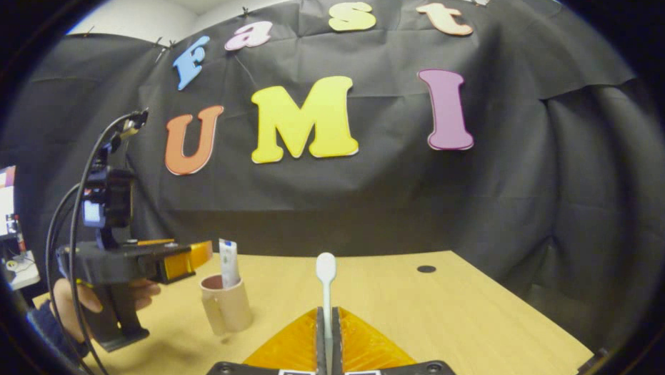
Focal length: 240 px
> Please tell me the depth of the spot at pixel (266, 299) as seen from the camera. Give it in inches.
16.3
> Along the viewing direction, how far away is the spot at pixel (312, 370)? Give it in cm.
6.4
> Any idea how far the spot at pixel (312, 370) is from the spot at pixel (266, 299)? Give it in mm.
416
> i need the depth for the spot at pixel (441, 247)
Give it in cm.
69.1
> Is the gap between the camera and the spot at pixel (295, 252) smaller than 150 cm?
Yes.
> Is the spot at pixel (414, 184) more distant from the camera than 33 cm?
Yes.
